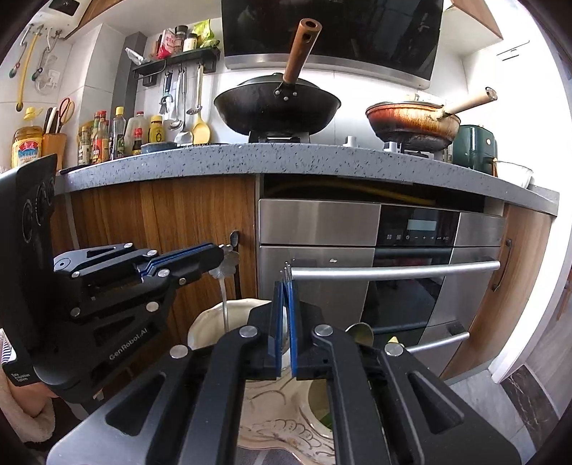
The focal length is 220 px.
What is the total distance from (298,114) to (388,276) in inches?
16.00

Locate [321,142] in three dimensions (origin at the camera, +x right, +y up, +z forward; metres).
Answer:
(0.145, 0.370, 0.849)

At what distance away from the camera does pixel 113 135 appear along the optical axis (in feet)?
1.94

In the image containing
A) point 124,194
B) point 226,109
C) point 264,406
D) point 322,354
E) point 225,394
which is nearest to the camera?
point 225,394

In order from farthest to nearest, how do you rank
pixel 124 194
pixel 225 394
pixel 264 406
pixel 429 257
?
pixel 429 257 > pixel 124 194 > pixel 264 406 > pixel 225 394

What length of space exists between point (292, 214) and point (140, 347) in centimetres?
29.4

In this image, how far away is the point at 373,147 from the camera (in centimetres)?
84.8

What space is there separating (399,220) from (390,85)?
31.65 inches

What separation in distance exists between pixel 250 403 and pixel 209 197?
0.990 feet

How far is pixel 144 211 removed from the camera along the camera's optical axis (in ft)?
1.13

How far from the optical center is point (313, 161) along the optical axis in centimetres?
29.6

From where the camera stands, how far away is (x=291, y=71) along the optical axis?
0.33m

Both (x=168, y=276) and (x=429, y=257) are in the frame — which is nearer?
(x=168, y=276)

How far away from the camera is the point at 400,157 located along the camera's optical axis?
291 mm

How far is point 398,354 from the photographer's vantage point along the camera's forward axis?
0.206 feet

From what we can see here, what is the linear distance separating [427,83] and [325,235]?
94.6cm

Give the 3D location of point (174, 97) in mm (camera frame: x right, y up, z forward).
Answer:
(-468, 573, 723)

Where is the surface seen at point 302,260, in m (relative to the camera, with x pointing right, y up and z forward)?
(0.028, -0.047, 0.371)

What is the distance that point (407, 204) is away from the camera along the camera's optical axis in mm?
367

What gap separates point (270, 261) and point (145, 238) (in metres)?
0.25

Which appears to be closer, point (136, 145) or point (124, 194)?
point (124, 194)

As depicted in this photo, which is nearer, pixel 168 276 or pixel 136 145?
pixel 168 276

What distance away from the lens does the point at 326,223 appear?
0.35m
